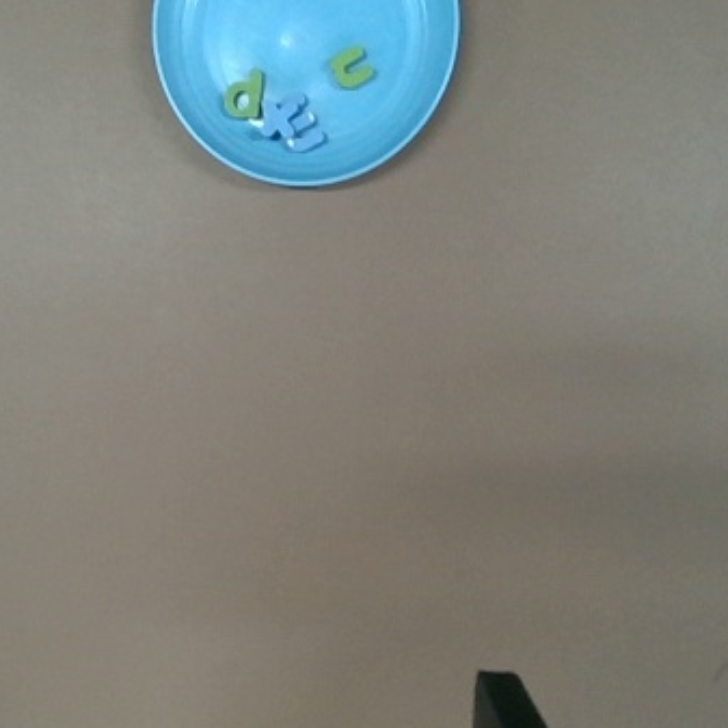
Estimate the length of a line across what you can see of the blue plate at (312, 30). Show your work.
Physical size ≈ 19.8 cm
Edge pixels: (154, 30), (459, 30)
Apparent size = 459 - 154 = 305 px
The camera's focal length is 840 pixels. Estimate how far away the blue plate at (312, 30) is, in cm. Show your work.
Distance = focal length * physical size / apparent size = 840 * 19.8 / 305 = 54.5 cm
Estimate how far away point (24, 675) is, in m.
0.657
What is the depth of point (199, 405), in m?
0.613
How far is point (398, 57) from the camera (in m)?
0.559
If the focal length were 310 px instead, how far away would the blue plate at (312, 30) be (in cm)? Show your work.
Distance = focal length * physical size / apparent size = 310 * 19.8 / 305 = 20.1 cm
